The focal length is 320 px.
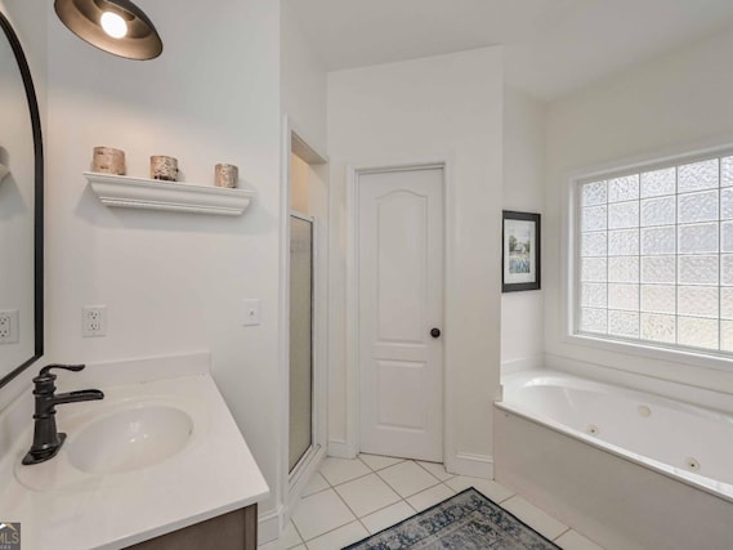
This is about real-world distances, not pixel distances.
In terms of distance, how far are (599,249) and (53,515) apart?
3316mm

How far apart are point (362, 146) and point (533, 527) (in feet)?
8.18

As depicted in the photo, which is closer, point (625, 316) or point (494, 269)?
point (494, 269)

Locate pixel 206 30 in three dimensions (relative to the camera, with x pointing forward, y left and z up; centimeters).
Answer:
(151, 77, 118)

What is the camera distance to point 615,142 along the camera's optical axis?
250 centimetres

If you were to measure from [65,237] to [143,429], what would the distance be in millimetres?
847

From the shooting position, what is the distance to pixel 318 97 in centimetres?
216

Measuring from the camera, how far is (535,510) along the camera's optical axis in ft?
6.12

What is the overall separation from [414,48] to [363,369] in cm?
222

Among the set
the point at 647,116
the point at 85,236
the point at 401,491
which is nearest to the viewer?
the point at 85,236

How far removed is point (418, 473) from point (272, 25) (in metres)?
2.79

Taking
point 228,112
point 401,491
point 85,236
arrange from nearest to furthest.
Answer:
point 85,236, point 228,112, point 401,491

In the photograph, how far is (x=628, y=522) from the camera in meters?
1.56

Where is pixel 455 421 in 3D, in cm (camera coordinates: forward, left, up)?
(219, -59, -99)

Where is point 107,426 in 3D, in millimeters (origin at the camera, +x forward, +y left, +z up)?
(1073, 907, -532)

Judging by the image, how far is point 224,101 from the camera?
1535 millimetres

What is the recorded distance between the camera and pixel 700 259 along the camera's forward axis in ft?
7.18

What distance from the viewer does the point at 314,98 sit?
2.10 metres

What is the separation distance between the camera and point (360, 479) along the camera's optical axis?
2.08m

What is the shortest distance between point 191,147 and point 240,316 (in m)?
0.84

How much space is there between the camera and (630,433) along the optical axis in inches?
88.7

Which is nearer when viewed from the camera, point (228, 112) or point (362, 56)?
point (228, 112)

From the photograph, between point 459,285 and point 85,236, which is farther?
point 459,285
